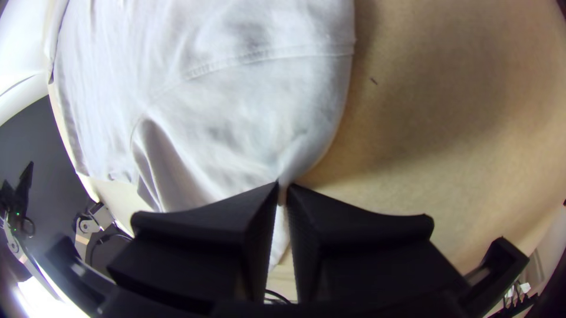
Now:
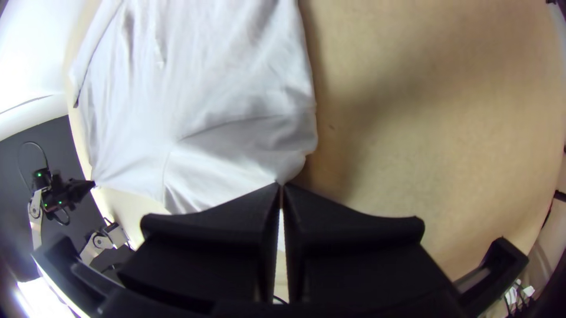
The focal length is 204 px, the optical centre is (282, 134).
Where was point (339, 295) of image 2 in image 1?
on the gripper
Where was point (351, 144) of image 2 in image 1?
[400, 111]
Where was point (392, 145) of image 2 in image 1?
[454, 119]
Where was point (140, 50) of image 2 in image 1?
out of view
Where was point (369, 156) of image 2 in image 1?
[423, 132]
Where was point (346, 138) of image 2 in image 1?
[394, 100]
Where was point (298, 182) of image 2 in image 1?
[310, 165]
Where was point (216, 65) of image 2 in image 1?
out of view
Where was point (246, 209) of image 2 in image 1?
on the gripper
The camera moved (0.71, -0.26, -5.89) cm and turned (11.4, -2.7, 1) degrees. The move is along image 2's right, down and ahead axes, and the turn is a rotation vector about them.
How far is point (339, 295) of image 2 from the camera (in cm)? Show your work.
In image 1: it moves with the camera, so can't triangulate
Estimated depth ≈ 2.7 cm
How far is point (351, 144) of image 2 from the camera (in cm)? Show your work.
In image 1: (400, 111)
Lens distortion: too large to triangulate
Estimated depth ≈ 13.3 cm
